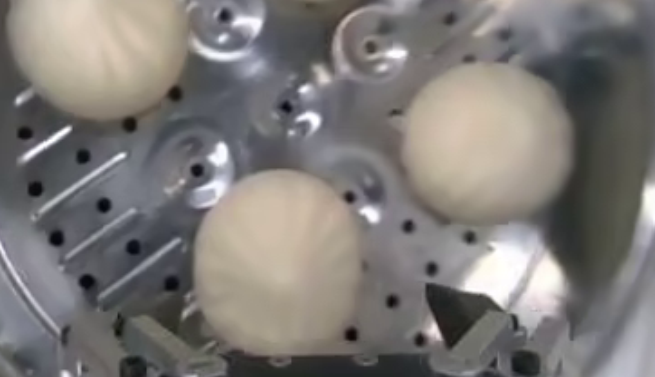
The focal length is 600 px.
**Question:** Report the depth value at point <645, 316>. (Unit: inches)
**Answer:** I'd say 18.9 in.

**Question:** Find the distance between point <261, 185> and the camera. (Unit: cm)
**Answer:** 23.0 cm.

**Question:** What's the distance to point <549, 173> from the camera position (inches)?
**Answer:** Somewhere near 9.9 in.

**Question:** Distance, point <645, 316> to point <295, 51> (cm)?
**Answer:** Close to 36.7 cm.

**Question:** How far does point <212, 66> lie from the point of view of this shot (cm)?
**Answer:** Around 27.0 cm.

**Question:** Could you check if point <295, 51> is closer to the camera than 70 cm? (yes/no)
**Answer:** yes

